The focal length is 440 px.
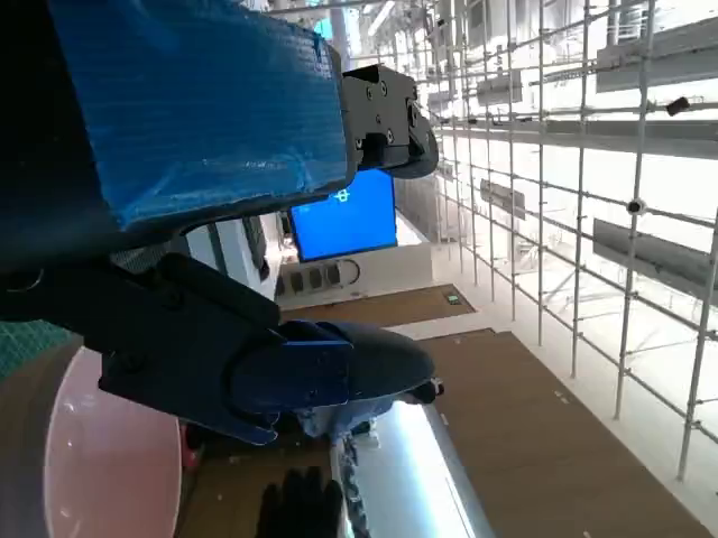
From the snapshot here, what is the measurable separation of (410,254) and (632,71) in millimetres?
3157

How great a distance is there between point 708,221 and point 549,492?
1.60m

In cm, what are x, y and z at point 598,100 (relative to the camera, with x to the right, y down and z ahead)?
(157.1, -112.0, 284.1)

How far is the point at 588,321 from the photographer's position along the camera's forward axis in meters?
3.38

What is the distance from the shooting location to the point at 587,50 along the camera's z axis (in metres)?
2.83

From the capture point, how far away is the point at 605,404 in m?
2.92

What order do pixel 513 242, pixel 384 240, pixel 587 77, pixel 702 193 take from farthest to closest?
pixel 513 242, pixel 587 77, pixel 702 193, pixel 384 240

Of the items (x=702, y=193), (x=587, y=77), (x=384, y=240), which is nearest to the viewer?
(x=384, y=240)

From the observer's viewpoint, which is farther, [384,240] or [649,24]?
[649,24]

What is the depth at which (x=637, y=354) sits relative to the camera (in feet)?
9.62

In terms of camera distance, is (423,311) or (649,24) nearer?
(649,24)

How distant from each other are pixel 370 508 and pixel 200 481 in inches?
40.13

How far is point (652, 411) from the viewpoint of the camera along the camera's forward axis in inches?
109.02

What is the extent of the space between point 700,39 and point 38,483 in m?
2.82

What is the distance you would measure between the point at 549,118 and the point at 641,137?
104.0 centimetres

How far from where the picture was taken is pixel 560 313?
146.25 inches

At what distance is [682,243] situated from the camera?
2.40 meters

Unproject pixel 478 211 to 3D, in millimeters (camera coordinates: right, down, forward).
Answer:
(1324, -664, 4812)

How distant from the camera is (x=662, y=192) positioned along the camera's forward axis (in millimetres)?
2479

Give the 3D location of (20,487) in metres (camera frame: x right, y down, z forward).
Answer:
(-0.188, 0.120, 0.244)

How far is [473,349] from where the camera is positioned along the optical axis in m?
3.61

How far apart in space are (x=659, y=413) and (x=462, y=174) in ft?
10.20

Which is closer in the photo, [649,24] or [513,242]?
[649,24]
